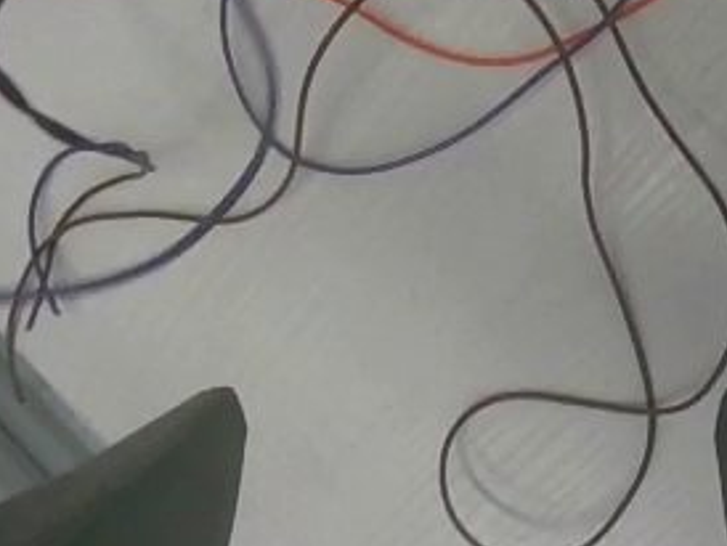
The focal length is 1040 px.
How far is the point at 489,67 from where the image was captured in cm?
27.1

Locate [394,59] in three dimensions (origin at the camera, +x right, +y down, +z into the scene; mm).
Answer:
(9, -57, 280)

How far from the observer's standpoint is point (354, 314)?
29.0 centimetres

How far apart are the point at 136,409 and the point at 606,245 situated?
0.149 m

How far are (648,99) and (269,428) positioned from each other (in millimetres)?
140

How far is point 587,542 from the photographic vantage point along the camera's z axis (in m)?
0.271

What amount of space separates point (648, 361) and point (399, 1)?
0.380ft

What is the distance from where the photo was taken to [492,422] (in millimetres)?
278

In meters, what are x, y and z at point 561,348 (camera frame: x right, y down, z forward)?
(0.052, 0.020, 0.270)

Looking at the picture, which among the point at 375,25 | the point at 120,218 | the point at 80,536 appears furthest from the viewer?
the point at 120,218

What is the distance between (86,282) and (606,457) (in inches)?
6.37

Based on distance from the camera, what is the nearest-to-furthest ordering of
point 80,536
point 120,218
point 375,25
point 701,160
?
point 80,536, point 701,160, point 375,25, point 120,218

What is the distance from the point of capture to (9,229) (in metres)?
0.328

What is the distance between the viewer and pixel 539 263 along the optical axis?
270mm

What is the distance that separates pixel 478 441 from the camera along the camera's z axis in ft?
0.917

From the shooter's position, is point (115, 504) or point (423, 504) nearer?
point (115, 504)

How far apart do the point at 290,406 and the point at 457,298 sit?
5.9cm

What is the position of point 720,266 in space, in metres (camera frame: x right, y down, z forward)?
(0.090, -0.002, 0.253)

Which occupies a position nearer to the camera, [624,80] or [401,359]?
[624,80]

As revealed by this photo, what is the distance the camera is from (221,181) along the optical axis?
0.301m

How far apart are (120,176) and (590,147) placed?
5.42 inches

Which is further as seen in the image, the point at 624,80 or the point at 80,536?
the point at 624,80

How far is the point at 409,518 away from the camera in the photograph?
0.289 m
